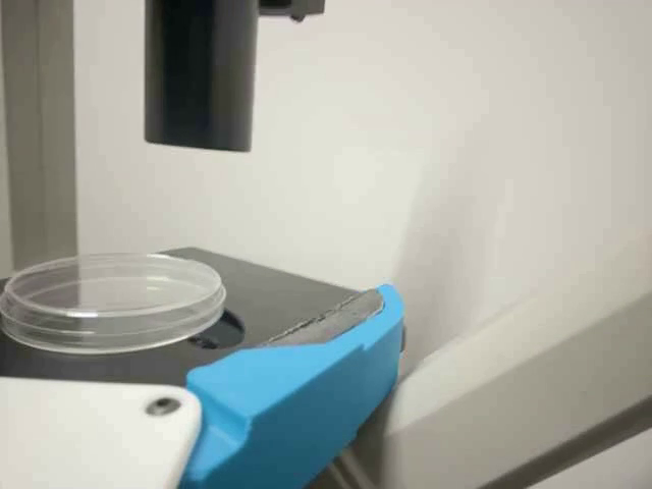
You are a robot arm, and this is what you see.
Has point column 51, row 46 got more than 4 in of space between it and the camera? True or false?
true
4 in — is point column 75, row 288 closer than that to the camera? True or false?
false
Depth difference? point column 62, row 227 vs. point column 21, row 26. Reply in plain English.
Close to 1.4 in.
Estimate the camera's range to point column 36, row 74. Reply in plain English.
Maybe 9.6 in.
